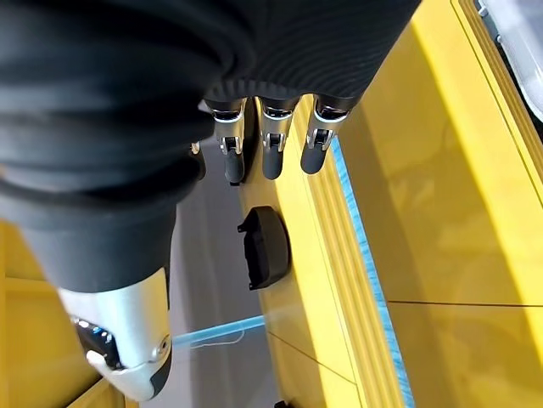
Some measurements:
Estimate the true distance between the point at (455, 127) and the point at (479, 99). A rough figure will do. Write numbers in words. Six centimetres.
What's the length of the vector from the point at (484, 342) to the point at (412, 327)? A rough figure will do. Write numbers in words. Nineteen centimetres.
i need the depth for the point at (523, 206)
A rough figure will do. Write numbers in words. Forty-two centimetres.
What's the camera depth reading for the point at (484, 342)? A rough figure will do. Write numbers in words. Fifty-one centimetres.
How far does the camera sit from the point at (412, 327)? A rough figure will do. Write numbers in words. Sixty-nine centimetres.
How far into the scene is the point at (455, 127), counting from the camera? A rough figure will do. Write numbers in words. Fifty centimetres.
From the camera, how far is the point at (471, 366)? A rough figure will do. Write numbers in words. Fifty-five centimetres.
